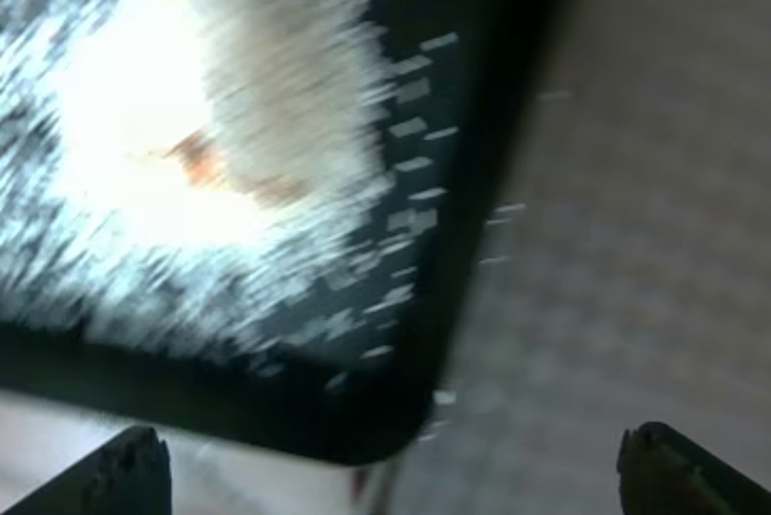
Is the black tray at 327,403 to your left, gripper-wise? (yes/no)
yes

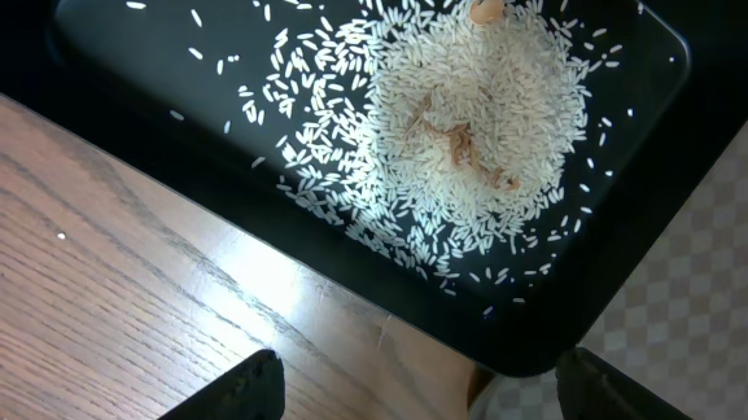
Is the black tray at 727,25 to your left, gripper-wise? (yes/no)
no

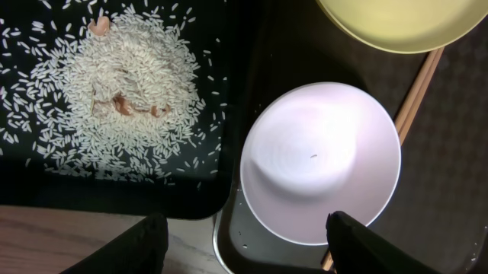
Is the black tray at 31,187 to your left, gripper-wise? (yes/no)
yes

